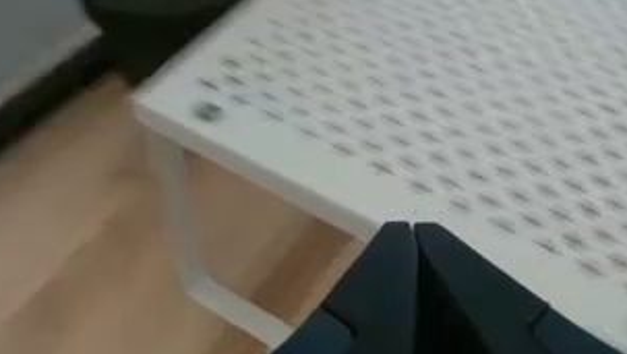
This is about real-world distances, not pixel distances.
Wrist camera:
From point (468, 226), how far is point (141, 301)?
22.5 cm.

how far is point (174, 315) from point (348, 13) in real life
19.7 cm.

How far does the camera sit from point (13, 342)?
37.7 cm.

